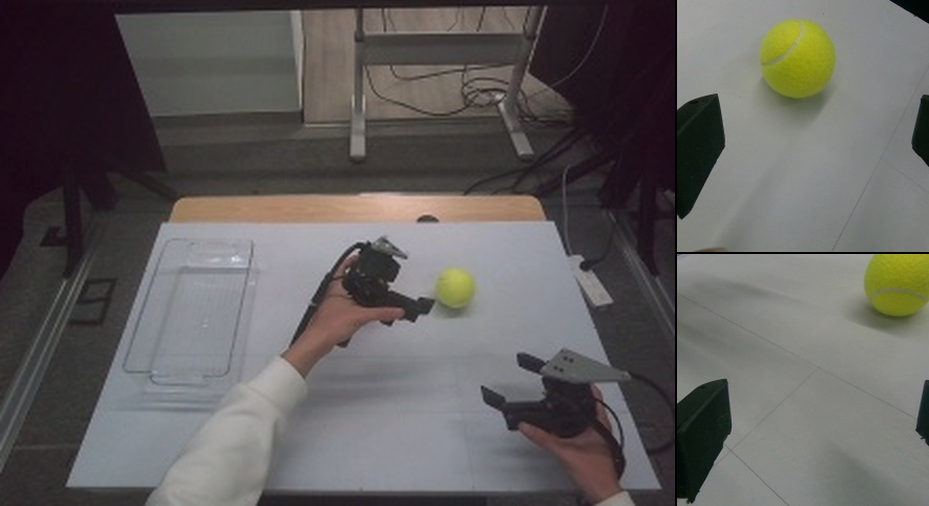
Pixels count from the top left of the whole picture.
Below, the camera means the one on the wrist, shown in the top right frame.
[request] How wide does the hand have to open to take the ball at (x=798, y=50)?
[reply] 6.1 centimetres.
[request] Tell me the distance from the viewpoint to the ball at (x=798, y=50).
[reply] 17.2 centimetres.
